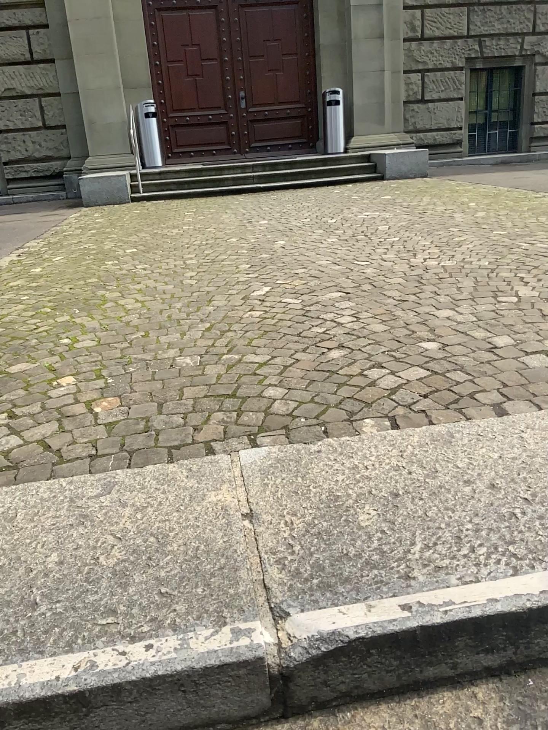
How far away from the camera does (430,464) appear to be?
4.89 feet

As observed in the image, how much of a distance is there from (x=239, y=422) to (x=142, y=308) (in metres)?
1.48

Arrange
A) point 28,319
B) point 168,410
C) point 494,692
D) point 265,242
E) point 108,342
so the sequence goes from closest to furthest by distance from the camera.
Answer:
point 494,692
point 168,410
point 108,342
point 28,319
point 265,242

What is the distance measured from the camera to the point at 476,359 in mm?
2133

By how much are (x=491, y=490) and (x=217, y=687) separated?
0.73 metres

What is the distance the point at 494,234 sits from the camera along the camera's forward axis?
4086mm

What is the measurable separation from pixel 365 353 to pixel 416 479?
0.89 meters

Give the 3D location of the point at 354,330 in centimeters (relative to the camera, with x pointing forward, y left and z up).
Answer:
(252, -34, 11)

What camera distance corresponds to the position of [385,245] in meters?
4.03

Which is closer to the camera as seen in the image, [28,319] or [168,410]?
[168,410]

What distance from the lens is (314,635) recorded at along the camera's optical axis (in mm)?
1050

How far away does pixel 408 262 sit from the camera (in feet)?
11.6

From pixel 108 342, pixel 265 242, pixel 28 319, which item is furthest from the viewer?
pixel 265 242

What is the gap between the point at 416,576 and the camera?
3.81 feet

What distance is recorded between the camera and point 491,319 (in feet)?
8.19

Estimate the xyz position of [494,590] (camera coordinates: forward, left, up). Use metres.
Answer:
(1.10, -0.40, -0.42)

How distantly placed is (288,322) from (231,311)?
37 cm

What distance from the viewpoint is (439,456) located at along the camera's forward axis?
5.00 ft

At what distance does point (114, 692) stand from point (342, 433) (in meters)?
0.90

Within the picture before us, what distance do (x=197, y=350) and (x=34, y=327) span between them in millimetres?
941

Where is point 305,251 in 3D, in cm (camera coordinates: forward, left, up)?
(405, -22, 71)

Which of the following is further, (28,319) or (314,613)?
(28,319)
